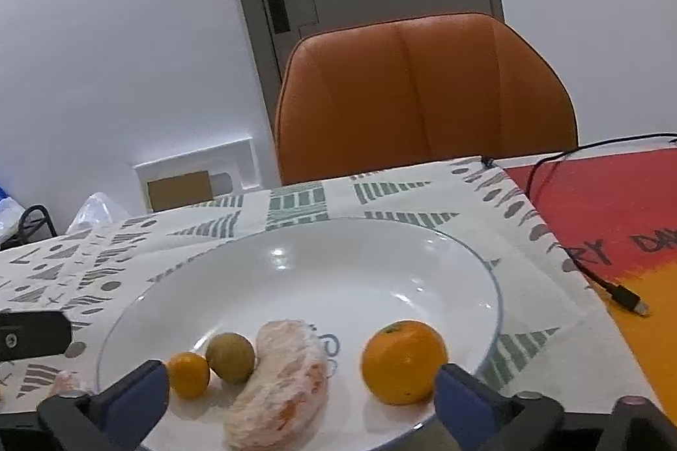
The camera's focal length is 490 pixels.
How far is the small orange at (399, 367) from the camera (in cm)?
21.5
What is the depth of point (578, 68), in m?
1.060
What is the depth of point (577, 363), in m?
0.198
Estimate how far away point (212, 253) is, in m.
0.319
